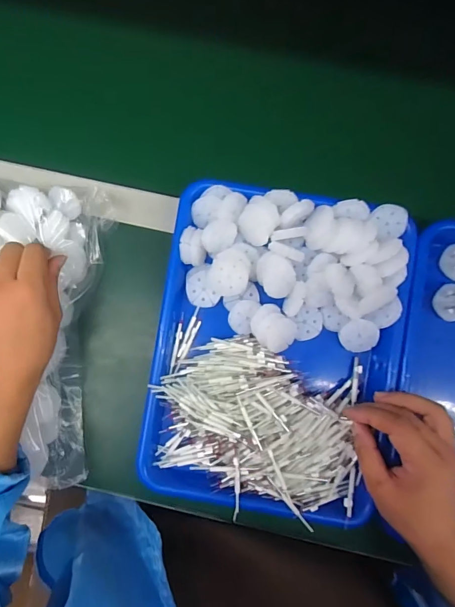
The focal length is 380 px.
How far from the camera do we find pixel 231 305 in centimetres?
41.1

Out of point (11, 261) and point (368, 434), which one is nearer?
point (11, 261)

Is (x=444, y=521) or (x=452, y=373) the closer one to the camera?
(x=444, y=521)

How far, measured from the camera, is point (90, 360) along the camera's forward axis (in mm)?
406

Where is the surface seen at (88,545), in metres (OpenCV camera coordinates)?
(-0.138, 0.239, 0.348)

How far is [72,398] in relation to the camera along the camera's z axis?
39.0cm

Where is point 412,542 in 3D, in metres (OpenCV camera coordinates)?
(0.168, 0.221, 0.365)

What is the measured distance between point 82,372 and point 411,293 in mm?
359

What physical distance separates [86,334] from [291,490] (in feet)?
0.897

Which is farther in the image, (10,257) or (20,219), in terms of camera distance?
(20,219)

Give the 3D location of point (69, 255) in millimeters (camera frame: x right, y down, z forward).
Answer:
(-166, -49, 380)

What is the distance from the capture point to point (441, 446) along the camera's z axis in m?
0.368

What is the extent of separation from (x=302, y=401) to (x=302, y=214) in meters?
0.193

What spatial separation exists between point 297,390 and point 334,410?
46 mm

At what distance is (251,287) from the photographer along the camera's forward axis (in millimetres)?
417

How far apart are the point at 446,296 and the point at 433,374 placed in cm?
8.6

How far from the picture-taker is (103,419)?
411mm

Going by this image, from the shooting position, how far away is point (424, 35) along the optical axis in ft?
2.480

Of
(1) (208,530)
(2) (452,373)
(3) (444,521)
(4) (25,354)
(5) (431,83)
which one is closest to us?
(4) (25,354)

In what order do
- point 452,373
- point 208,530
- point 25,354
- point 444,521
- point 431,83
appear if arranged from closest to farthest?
1. point 25,354
2. point 444,521
3. point 208,530
4. point 452,373
5. point 431,83

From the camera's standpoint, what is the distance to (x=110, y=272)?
1.356ft

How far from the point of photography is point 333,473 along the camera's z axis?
405mm

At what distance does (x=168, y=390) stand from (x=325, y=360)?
175 millimetres
